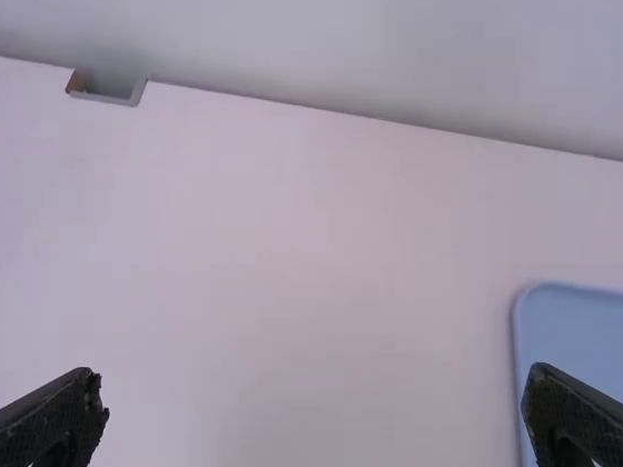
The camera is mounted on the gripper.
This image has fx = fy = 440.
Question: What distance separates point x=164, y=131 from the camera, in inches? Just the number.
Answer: 14.6

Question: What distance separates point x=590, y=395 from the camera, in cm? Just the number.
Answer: 7.5

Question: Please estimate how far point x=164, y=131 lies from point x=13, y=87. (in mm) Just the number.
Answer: 138

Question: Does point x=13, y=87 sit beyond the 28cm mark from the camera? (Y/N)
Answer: Y

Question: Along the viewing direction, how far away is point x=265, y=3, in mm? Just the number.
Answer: 338

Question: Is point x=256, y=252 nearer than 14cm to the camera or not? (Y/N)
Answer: N

